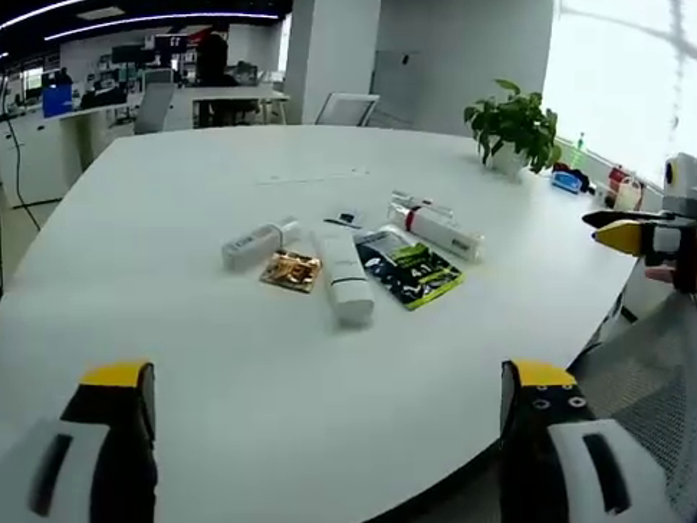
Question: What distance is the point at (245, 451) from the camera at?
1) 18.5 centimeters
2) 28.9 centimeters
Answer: 1)

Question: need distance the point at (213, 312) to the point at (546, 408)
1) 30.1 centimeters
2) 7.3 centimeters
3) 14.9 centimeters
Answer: 1)

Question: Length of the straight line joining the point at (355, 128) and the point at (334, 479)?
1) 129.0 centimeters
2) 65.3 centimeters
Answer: 1)

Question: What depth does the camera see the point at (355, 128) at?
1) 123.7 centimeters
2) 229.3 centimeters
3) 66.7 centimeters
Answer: 1)

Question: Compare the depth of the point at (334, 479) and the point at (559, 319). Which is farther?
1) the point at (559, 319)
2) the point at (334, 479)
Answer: 1)

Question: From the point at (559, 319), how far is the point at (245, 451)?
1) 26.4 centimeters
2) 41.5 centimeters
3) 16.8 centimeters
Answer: 2)

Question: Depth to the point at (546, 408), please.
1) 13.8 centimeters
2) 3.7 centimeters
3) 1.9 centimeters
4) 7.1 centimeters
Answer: 4)

